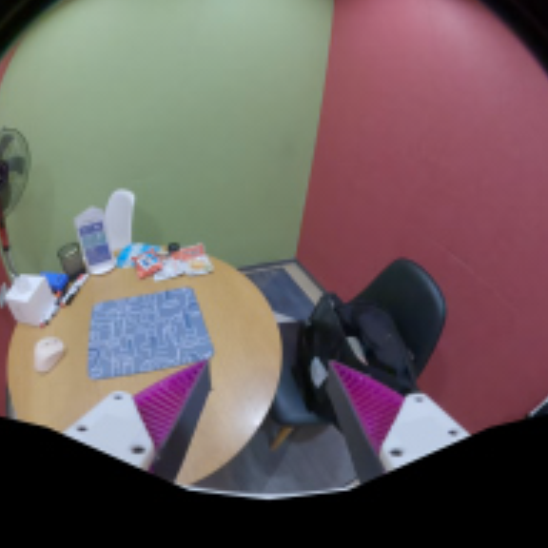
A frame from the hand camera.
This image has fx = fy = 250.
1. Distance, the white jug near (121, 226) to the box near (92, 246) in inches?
roughly 17.4 inches
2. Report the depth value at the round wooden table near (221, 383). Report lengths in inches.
Maybe 17.8 inches.
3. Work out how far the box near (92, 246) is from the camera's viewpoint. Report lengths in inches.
Depth: 24.3 inches.
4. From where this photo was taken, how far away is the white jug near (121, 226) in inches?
Depth: 39.5 inches.
